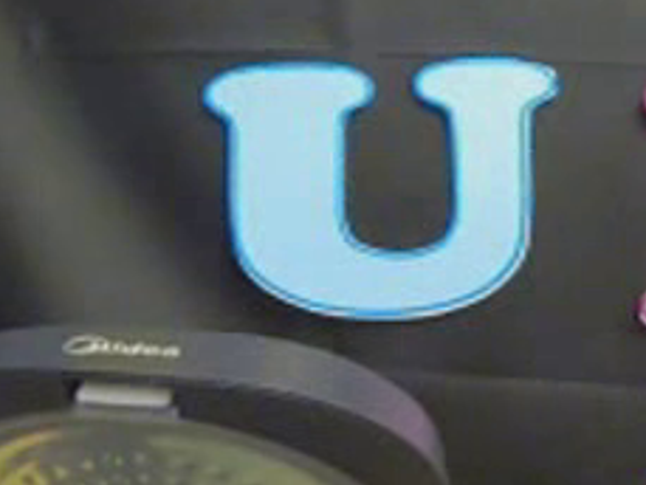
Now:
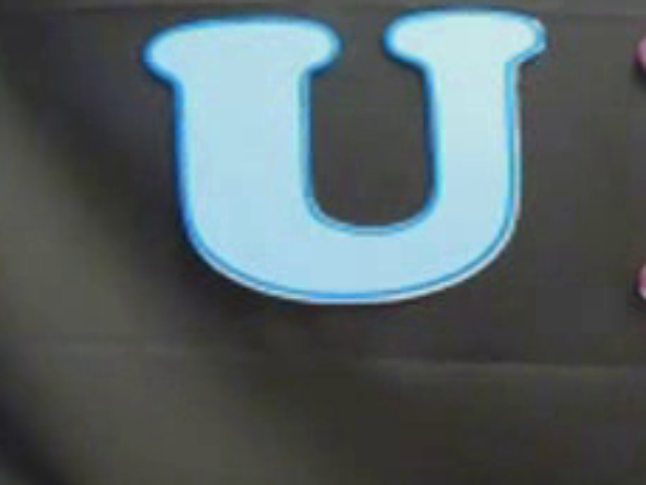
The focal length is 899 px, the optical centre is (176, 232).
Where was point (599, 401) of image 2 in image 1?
[597, 415]
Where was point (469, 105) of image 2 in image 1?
[487, 145]
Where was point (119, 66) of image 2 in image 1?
[182, 104]
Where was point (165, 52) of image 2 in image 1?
[221, 92]
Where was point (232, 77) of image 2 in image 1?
[279, 116]
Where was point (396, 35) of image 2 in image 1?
[424, 80]
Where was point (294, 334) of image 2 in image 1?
[325, 345]
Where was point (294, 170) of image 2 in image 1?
[331, 201]
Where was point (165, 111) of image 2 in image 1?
[219, 145]
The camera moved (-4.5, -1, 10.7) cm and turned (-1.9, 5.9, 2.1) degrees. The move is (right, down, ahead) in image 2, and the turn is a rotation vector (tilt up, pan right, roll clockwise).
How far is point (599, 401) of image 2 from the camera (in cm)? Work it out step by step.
In image 1: (597, 415)
Lens distortion: too large to triangulate
Estimated depth ≈ 76.4 cm
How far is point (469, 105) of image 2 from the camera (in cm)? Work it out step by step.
In image 1: (487, 145)
Lens distortion: too large to triangulate
Estimated depth ≈ 75.2 cm
